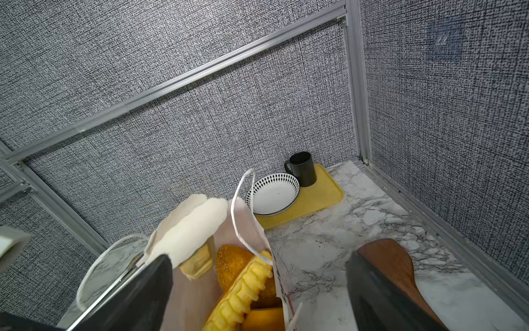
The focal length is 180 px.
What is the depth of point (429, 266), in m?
0.376
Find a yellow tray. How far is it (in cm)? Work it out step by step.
Position in the image: (322, 194)
Edge pixels: (276, 226), (332, 178)
Size in the image = √((332 - 276)² + (226 - 178)²) = 74 px
Real size ≈ 26.6 cm
Depth = focal length × real size / size in the image = 180 × 26.6 / 74 = 64.7 cm
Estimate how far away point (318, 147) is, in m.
0.752
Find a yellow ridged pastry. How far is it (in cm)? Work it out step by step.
Position in the image: (230, 309)
Edge pixels: (226, 291), (250, 306)
Size in the image = √((250 - 226)² + (306 - 291)²) = 28 px
Real size ≈ 4.0 cm
Depth = focal length × real size / size in the image = 180 × 4.0 / 28 = 25.7 cm
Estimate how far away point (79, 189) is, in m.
0.748
